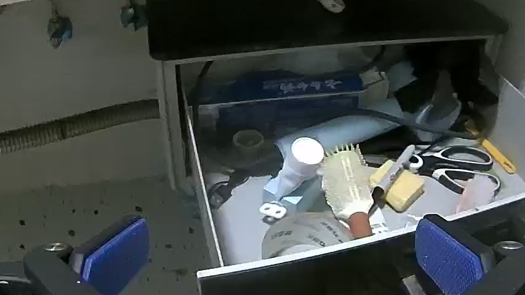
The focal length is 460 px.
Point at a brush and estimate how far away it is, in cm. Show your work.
Location: (344, 168)
Edges: (324, 195), (370, 189)
Span in the image = √((370 − 324)² + (195 − 189)²) = 46 px
Actual span ≈ 4.8 cm
Depth = focal length × actual span ÷ span in the image = 460 × 4.8 ÷ 46 = 48.0 cm
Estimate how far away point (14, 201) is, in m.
0.986
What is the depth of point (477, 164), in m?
0.533
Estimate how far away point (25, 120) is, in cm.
86.2
